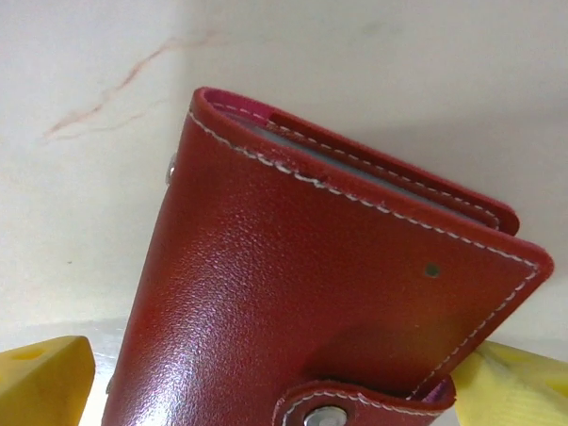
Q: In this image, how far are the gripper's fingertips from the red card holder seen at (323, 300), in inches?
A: My estimate: 1.4 inches.
